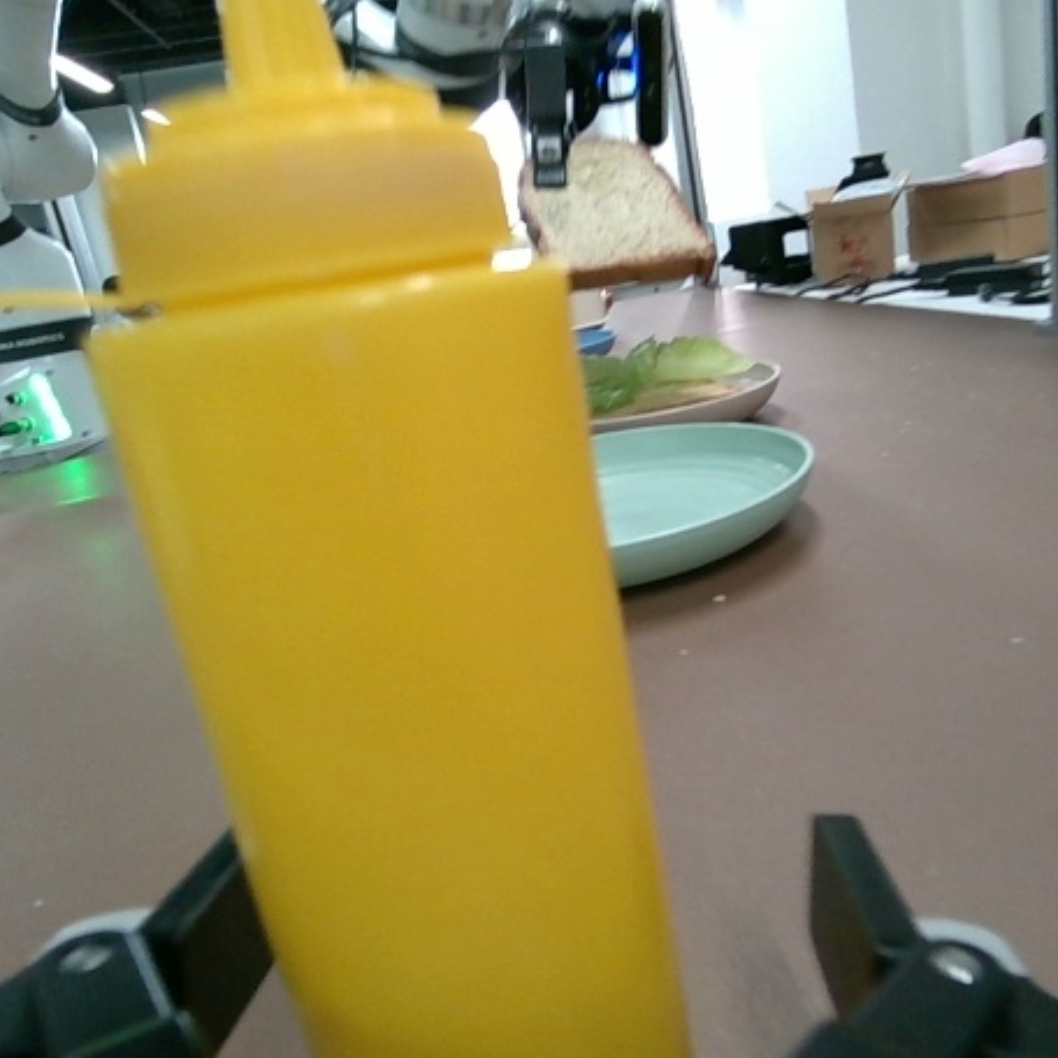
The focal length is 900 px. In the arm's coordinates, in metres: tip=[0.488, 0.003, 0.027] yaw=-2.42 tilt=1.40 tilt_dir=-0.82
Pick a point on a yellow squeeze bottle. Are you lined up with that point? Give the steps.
Yellow squeeze bottle: pixel (346, 409)
Going straight down, the gripper lands at: (594, 983)
Offset right in the picture ~ 0.003 m
Offset up in the picture ~ -0.066 m, ignoring height (the point only appears above the landing spot because of the viewpoint)
Picture right, in the arm's axes = (cos(yaw), sin(yaw)) = (cos(-2.42), sin(-2.42)) = (-0.751, -0.661)
Picture up, in the arm's axes = (-sin(yaw), cos(yaw)) = (0.661, -0.751)
Move = offset right * picture right + offset up * picture up = 0.003 * (-0.751, -0.661) + (-0.066) * (0.661, -0.751) = (-0.046, 0.048) m
New position = tip + move = (0.488, 0.003) + (-0.046, 0.048) = (0.442, 0.051) m
Length of the move = sqrt((-0.046)**2 + 0.048**2) = 0.066 m
Lined up (within 0.02 m)? 0.066 >= 0.02, so no
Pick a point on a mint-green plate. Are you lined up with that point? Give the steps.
Mint-green plate: pixel (692, 490)
Going straight down, the gripper lands at: (594, 983)
Offset right in the picture ~ 0.048 m
Offset up in the picture ~ 0.299 m
Picture right, in the arm's axes = (cos(yaw), sin(yaw)) = (cos(-2.42), sin(-2.42)) = (-0.751, -0.661)
Picture up, in the arm's axes = (-sin(yaw), cos(yaw)) = (0.661, -0.751)
Move = offset right * picture right + offset up * picture up = 0.048 * (-0.751, -0.661) + 0.299 * (0.661, -0.751) = (0.162, -0.256) m
New position = tip + move = (0.488, 0.003) + (0.162, -0.256) = (0.650, -0.253) m
Length of the move = sqrt(0.162**2 + (-0.256)**2) = 0.303 m
Lined up (within 0.02 m)? 0.303 >= 0.02, so no
